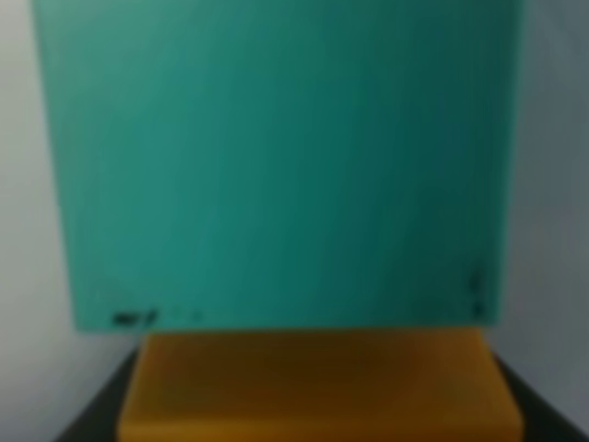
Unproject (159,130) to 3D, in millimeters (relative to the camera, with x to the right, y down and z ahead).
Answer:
(-13, -9, 78)

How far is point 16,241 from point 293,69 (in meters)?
0.059

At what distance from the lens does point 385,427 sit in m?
0.095

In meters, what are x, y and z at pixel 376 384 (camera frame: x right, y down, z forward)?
(0.010, 0.020, 0.099)

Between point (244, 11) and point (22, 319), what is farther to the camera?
point (22, 319)

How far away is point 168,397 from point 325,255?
29mm

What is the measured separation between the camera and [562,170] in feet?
0.391

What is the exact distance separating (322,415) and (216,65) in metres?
0.044

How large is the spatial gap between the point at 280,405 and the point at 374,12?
0.155ft

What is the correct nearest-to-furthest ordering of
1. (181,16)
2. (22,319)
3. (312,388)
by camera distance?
(181,16) < (312,388) < (22,319)

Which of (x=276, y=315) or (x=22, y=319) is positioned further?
(x=22, y=319)

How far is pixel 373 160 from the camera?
8.0 centimetres

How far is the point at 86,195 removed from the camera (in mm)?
80

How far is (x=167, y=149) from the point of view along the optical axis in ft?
0.257

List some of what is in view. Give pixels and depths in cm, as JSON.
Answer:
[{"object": "teal cube", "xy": [276, 109], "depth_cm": 7.8}, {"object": "orange cube", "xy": [319, 412], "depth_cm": 9.5}]

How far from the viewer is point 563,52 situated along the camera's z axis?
0.371 ft

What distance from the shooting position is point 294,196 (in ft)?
0.264

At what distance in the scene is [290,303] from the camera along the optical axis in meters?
0.086
